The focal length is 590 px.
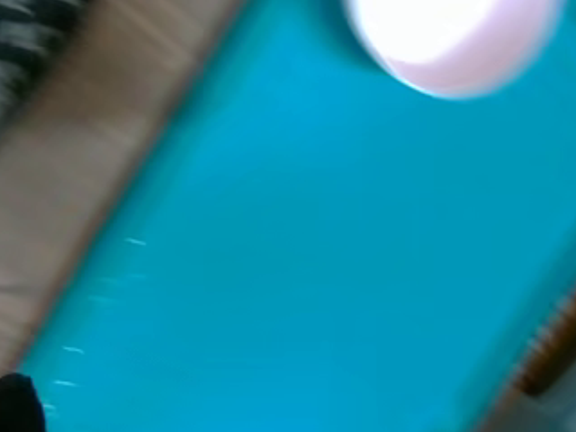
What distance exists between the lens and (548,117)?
37.5 cm

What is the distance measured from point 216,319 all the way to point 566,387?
275 millimetres

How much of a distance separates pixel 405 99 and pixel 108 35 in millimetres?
167

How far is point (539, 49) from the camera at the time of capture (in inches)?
14.01

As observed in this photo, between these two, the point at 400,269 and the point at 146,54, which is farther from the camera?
the point at 400,269

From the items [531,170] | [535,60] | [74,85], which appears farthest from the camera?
[531,170]

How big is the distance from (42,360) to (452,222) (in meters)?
0.259

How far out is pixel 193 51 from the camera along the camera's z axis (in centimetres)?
29.9

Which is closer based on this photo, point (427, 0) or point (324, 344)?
point (427, 0)

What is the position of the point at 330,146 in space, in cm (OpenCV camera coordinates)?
(2.5, -4.0, 33.7)

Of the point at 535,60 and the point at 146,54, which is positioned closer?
the point at 146,54

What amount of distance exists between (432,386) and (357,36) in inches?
10.21

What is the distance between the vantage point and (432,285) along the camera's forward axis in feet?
1.295

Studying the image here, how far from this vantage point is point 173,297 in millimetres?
341

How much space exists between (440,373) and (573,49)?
24.3 cm

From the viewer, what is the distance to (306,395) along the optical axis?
15.61 inches

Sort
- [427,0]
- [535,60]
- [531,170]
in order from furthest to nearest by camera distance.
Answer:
1. [531,170]
2. [535,60]
3. [427,0]

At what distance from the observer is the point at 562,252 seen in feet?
1.377

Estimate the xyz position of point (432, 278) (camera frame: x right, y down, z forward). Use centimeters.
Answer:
(9.9, 4.2, 39.3)

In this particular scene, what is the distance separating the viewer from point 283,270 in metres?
0.357

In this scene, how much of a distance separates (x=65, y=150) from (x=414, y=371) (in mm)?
277

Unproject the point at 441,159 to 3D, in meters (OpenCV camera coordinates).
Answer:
(0.097, -0.036, 0.362)

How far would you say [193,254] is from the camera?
1.101ft
